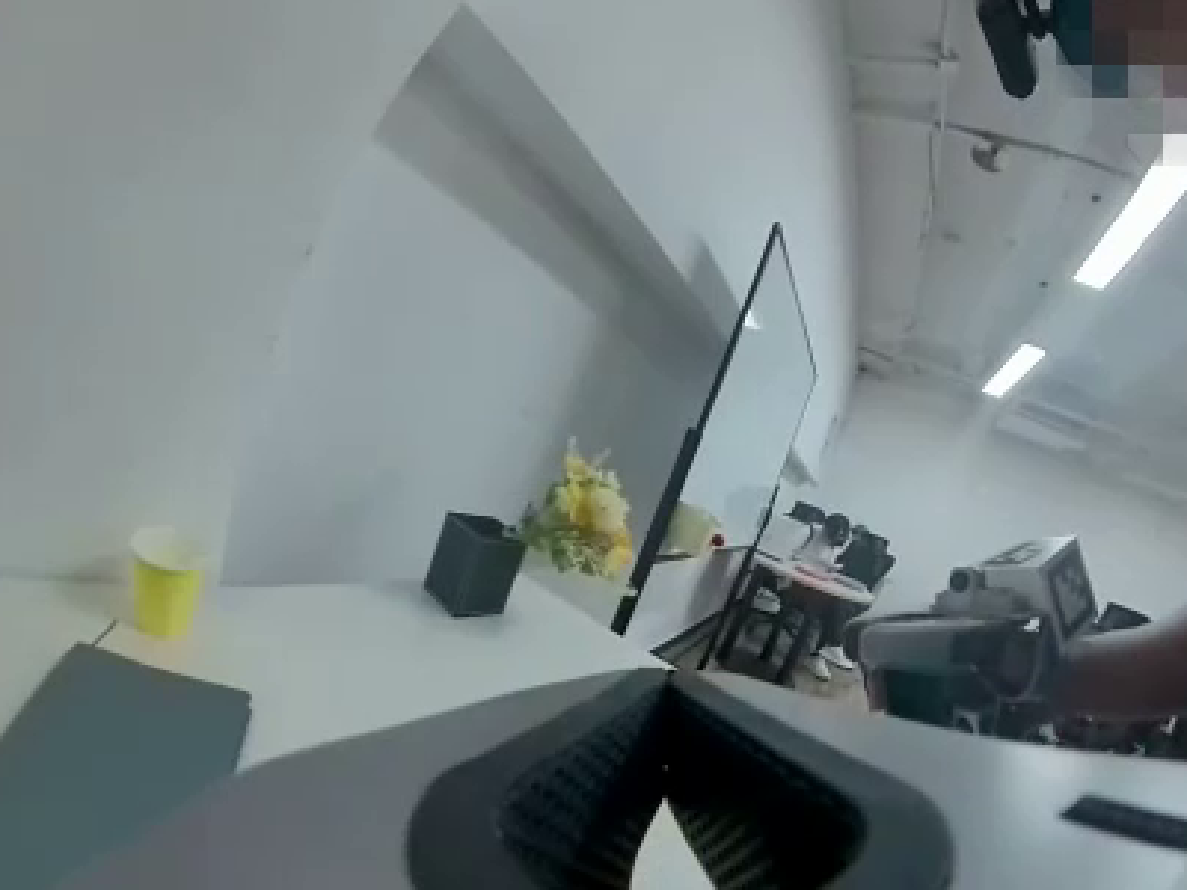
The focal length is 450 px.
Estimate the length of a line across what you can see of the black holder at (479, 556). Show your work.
True span ≈ 11.9 cm
Opposite edges: (433, 553), (515, 581)
Span in pixels = sqrt((515 - 433)^2 + (581 - 553)^2) = 87 px
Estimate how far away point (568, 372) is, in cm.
102.4
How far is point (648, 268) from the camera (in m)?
1.048
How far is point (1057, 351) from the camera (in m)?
3.319
